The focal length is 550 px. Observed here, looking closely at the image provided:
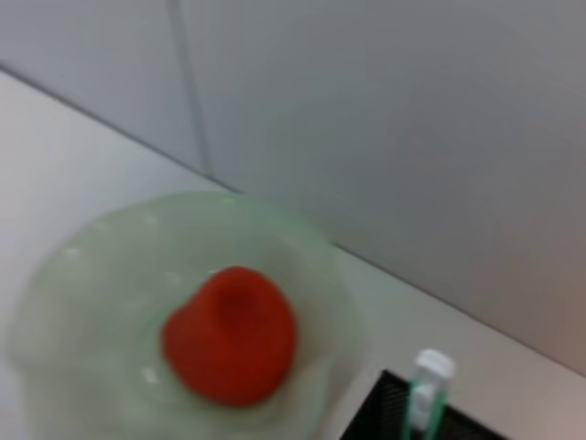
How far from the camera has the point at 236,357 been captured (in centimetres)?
32.7

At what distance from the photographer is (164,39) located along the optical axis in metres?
0.427

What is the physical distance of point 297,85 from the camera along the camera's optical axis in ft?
1.189

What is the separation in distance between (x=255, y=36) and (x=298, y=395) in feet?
0.764

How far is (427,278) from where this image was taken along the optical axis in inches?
15.83

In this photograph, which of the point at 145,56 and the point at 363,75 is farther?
the point at 145,56

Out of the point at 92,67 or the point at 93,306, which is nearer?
the point at 93,306

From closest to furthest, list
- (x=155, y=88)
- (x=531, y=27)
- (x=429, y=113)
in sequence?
(x=531, y=27), (x=429, y=113), (x=155, y=88)

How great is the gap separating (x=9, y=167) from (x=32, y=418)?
0.915 feet

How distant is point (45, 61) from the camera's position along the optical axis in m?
0.589

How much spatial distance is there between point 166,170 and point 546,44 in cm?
37.3

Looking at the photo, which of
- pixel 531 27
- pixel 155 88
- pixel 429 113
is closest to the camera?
pixel 531 27

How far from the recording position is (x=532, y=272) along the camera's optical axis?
0.336 meters

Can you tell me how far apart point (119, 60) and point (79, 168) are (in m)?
0.116

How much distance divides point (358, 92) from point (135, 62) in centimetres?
23.3

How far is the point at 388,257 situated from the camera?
1.360 feet

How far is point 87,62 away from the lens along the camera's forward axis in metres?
0.532

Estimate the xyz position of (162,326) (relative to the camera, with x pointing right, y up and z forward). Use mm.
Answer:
(-92, -71, 375)

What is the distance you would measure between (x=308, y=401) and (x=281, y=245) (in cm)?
10.5

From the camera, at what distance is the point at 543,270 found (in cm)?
32.9

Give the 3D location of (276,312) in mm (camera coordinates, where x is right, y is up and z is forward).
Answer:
(-14, -58, 353)

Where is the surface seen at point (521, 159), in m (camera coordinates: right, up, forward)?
(0.116, 0.032, 0.291)

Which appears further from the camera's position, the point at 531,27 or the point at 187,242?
the point at 187,242
